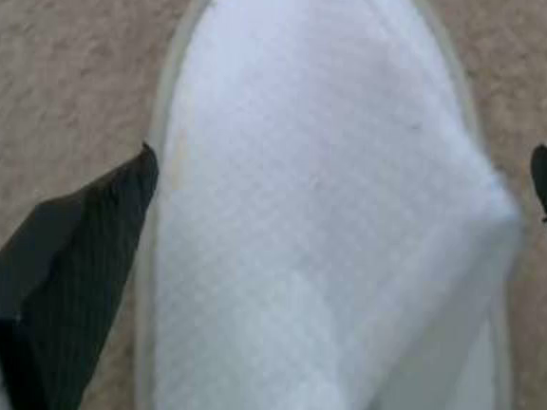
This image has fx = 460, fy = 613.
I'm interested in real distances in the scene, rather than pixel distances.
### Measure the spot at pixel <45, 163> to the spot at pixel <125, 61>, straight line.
About 3.8 cm.

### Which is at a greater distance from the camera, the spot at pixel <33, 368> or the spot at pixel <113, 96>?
The spot at pixel <113, 96>.

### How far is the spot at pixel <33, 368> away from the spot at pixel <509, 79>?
About 16.0 cm.

